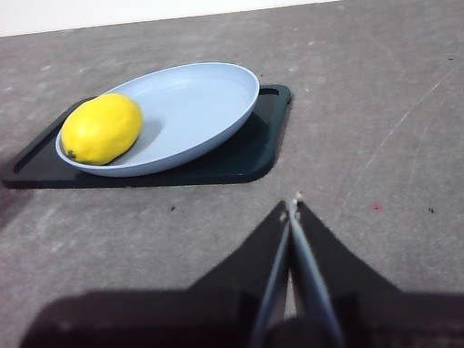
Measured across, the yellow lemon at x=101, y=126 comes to 75 millimeters.
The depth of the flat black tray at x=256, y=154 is 369 millimeters.
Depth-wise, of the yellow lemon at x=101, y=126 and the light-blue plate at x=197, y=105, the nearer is the yellow lemon.
